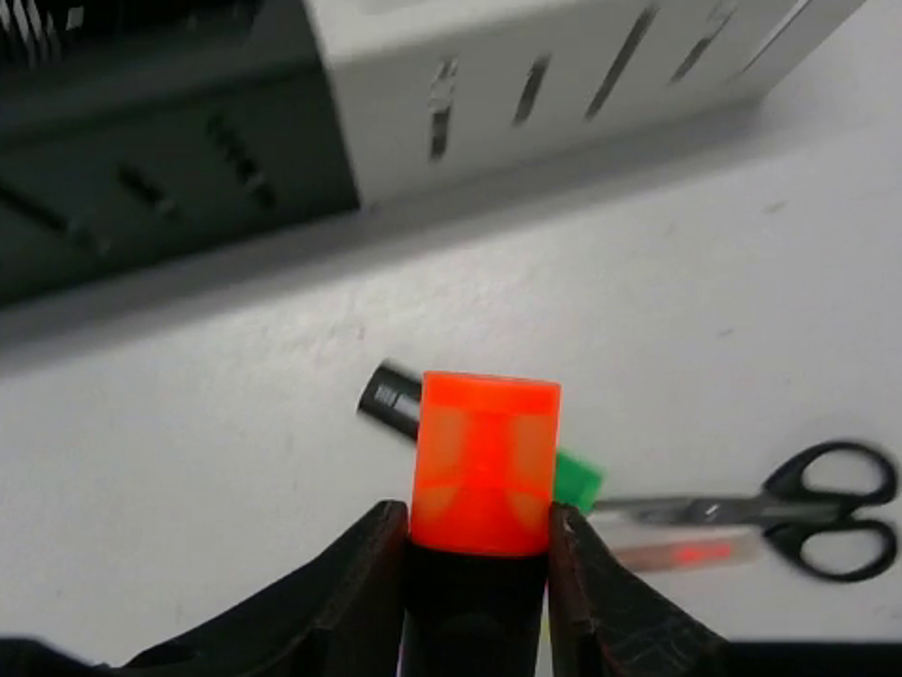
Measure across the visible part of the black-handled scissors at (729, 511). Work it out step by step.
True size ≈ 12.2 cm
Edges: (594, 511), (855, 511)
Size in pixels = 855 - 594 = 261 px
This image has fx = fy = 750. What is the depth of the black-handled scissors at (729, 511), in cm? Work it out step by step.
Distance from the camera = focal length · true size / size in pixels = 750 · 12.2 / 261 = 35.1 cm
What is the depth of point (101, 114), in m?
0.185
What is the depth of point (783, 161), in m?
0.341
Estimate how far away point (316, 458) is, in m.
0.316
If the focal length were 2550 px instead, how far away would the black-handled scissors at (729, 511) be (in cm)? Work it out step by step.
Distance from the camera = focal length · true size / size in pixels = 2550 · 12.2 / 261 = 119.2 cm
